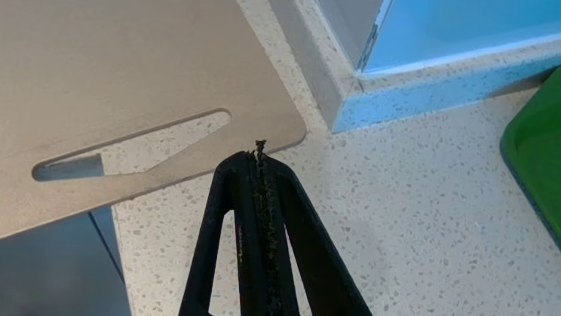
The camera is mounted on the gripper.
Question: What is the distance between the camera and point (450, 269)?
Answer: 333 millimetres

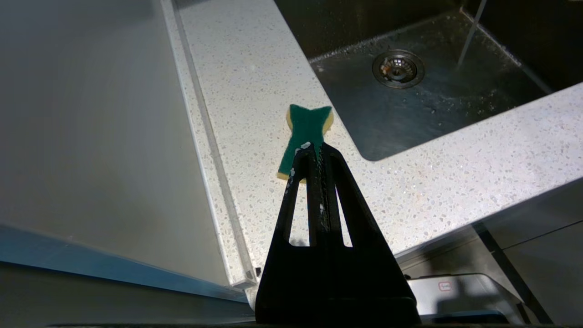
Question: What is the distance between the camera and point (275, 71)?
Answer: 417 millimetres

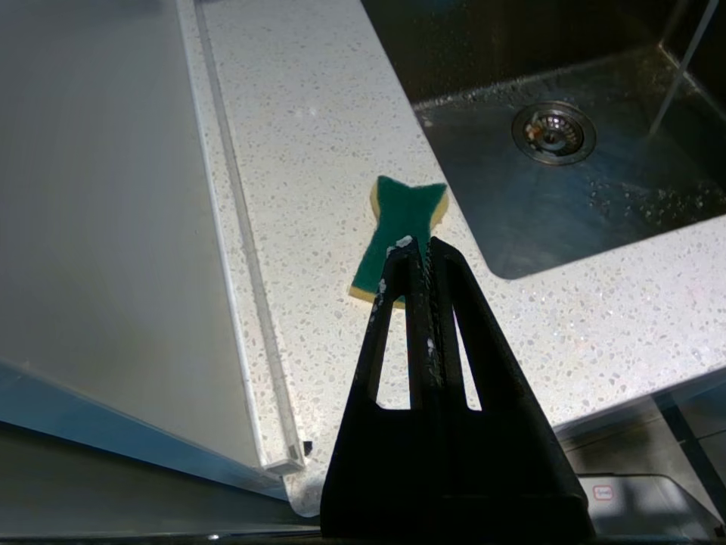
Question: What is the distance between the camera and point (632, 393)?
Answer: 297 millimetres

